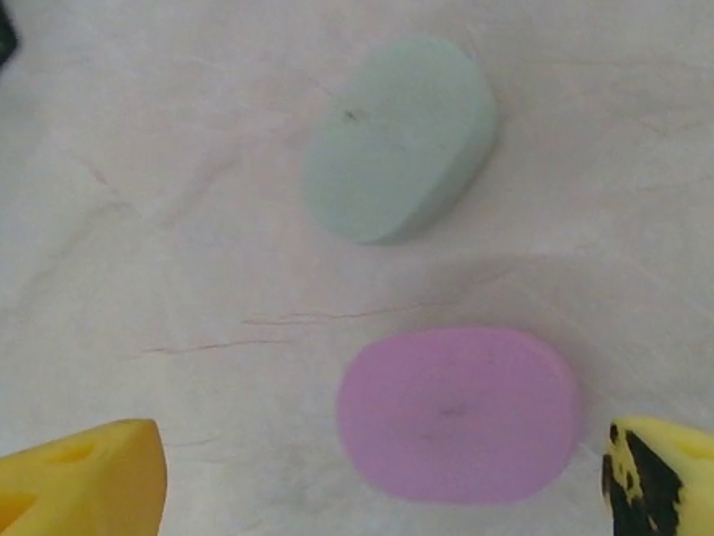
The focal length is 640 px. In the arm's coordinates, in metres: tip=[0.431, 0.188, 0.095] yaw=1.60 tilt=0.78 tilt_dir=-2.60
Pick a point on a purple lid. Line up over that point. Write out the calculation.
Purple lid: pixel (453, 416)
Spot straight below the gripper: (493, 411)
Gap right in the image ~ -0.010 m
Gap up in the image ~ -0.002 m
Image right, in the arm's axes = (cos(yaw), sin(yaw)) = (cos(1.60), sin(1.60)) = (-0.029, 1.000)
Image up, in the arm's axes = (-sin(yaw), cos(yaw)) = (-1.000, -0.029)
Move = gap right * image right + gap up * image up = -0.010 * (-0.029, 1.000) + (-0.002) * (-1.000, -0.029) = (0.002, -0.010) m
New position = tip + move = (0.431, 0.188) + (0.002, -0.010) = (0.433, 0.178) m
Length of the move = sqrt(0.002**2 + (-0.010)**2) = 0.010 m
Lined up already (within 0.02 m)? 0.010 < 0.02, so yes
